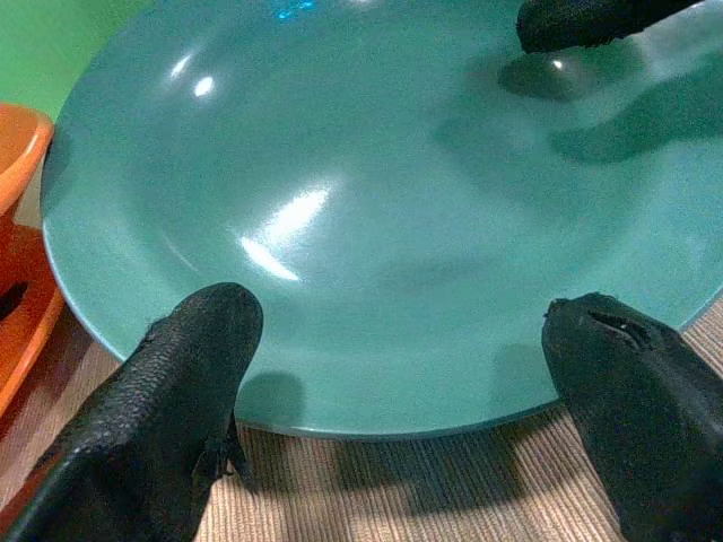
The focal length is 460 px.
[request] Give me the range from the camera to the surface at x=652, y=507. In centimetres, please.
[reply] The depth is 6.6 centimetres.
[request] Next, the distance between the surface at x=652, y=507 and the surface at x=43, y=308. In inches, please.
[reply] It's about 6.8 inches.
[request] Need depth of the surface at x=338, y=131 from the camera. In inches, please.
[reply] 6.7 inches from the camera.
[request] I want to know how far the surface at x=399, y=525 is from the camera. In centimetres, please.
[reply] About 10.4 centimetres from the camera.
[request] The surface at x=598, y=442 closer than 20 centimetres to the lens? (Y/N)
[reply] Y
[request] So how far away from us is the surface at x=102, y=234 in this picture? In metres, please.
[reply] 0.144 metres from the camera.
